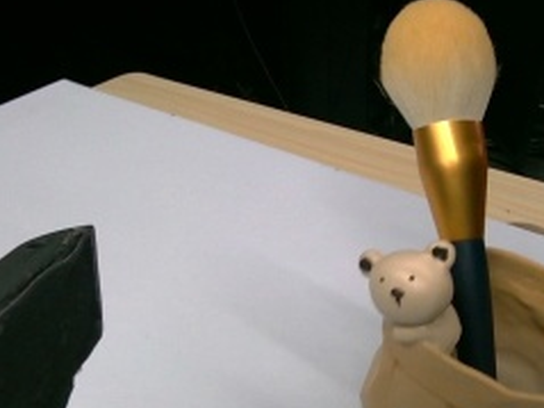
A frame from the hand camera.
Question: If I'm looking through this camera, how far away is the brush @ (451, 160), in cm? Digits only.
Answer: 18

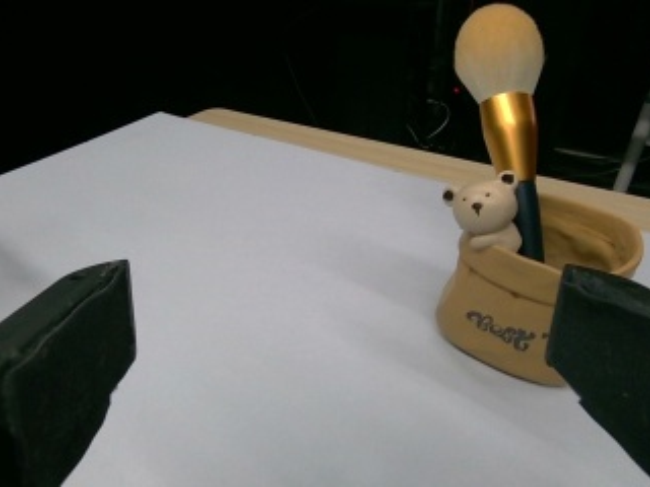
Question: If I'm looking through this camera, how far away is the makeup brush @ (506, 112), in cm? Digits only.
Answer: 23

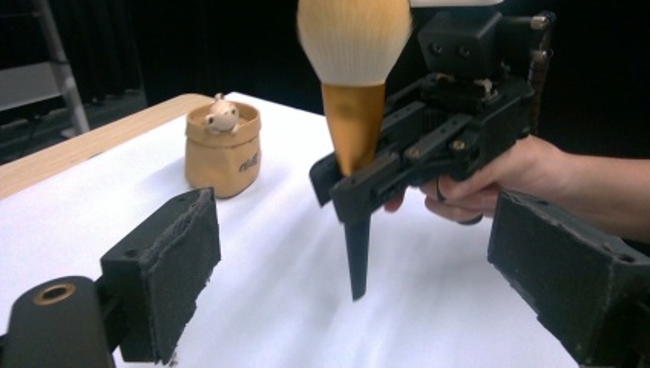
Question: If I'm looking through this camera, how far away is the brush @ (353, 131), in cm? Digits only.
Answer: 16

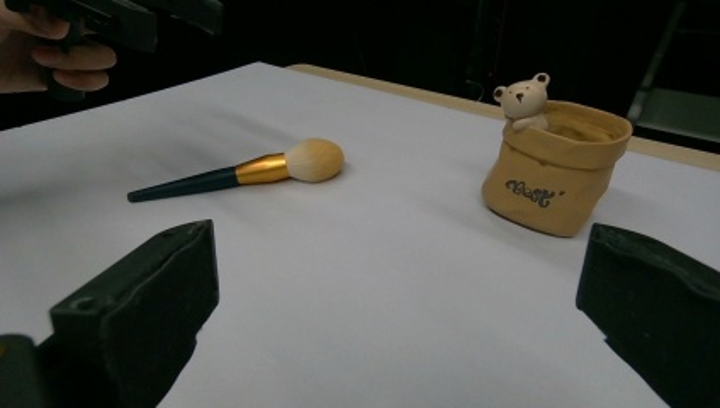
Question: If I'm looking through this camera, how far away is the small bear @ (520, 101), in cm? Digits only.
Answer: 24

